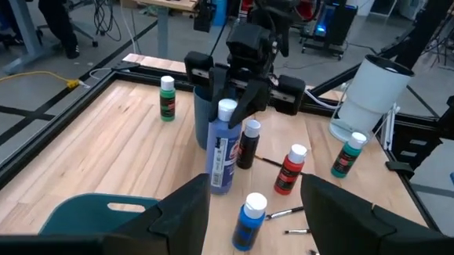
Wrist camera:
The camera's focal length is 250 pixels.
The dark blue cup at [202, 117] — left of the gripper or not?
yes
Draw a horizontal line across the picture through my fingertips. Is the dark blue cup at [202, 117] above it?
yes
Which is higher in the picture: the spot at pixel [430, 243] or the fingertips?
the fingertips
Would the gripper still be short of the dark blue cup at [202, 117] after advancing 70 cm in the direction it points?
no
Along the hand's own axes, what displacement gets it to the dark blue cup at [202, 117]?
left 7.0 cm, then down 6.1 cm, then forward 36.1 cm
